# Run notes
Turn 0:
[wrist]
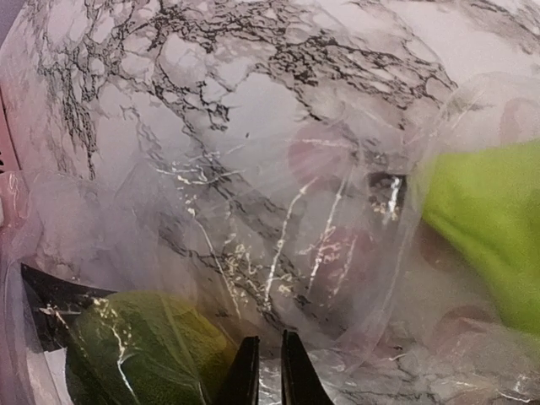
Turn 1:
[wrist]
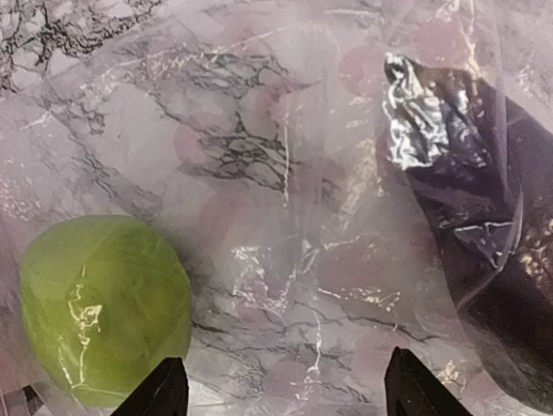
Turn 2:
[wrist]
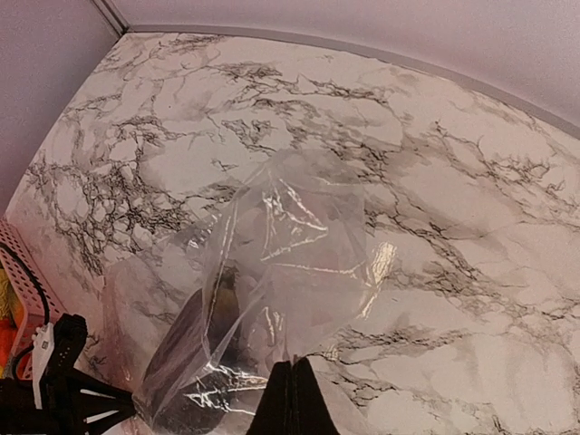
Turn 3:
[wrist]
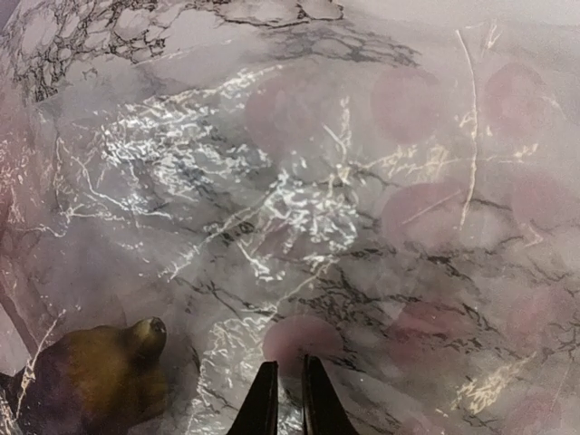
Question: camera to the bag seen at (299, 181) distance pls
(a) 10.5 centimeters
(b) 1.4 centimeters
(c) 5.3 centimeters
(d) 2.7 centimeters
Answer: a

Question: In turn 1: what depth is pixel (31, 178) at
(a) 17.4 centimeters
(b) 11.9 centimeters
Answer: a

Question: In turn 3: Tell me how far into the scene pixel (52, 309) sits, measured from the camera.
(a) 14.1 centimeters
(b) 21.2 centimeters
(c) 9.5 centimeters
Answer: a

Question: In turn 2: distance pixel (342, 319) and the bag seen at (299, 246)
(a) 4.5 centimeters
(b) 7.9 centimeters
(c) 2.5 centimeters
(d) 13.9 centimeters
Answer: b

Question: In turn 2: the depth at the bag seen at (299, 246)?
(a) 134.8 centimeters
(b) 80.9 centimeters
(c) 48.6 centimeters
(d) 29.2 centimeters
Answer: d

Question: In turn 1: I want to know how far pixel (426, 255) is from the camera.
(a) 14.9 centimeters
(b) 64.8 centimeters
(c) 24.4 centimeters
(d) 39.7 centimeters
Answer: a

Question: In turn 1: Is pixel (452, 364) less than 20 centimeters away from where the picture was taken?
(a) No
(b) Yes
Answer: b

